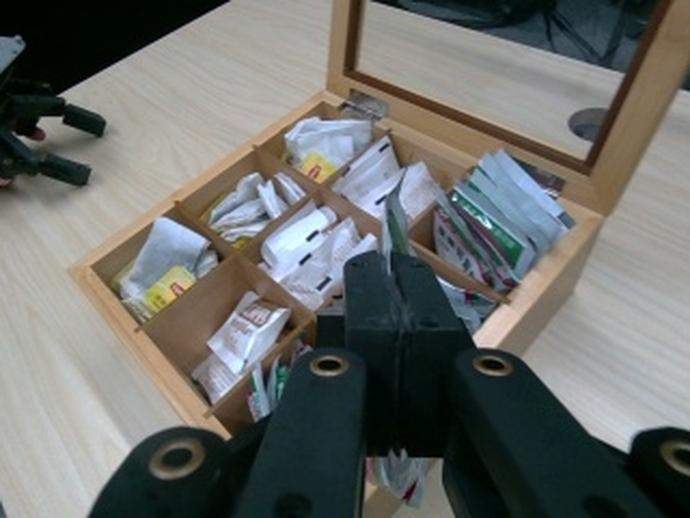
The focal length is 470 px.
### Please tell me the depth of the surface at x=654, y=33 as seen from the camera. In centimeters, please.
The image puts the surface at x=654, y=33 at a depth of 21.2 cm.

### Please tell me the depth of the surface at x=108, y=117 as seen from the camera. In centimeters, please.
The image puts the surface at x=108, y=117 at a depth of 53.6 cm.

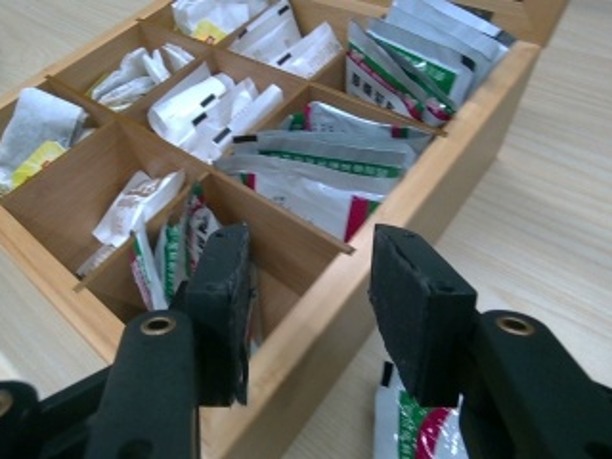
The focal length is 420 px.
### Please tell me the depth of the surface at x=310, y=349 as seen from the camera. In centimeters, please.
The image puts the surface at x=310, y=349 at a depth of 12.9 cm.

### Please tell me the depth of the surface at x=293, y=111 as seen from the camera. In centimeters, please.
The image puts the surface at x=293, y=111 at a depth of 19.8 cm.

